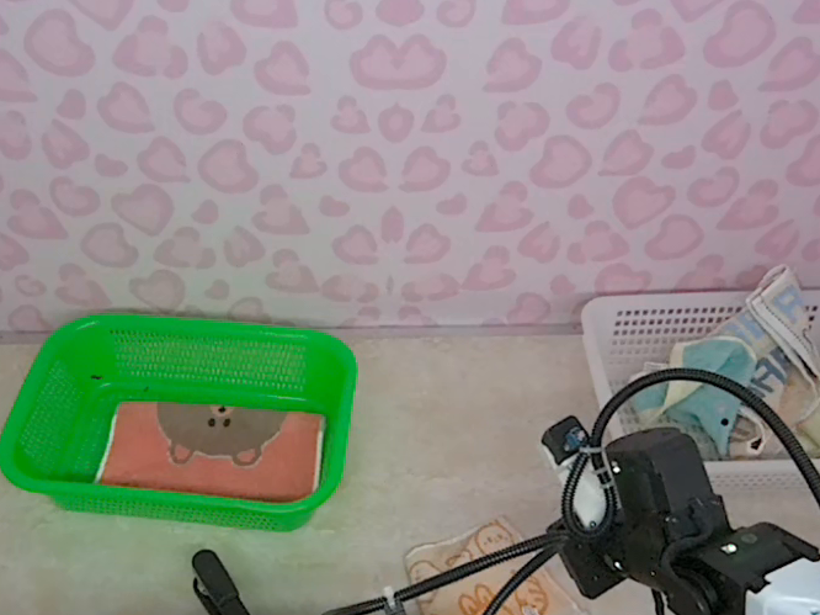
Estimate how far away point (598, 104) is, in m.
1.020
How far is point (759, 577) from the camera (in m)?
0.598
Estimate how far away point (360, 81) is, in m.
0.999
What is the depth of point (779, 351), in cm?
108.3
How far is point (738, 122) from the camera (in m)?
1.034
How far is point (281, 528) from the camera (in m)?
1.011
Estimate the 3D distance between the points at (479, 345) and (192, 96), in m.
0.481
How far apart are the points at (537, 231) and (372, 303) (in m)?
0.235
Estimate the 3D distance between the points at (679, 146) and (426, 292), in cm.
35.3
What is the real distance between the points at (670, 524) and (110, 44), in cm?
73.3
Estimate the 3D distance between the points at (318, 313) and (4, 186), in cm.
42.2
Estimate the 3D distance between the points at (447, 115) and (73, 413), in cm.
56.5
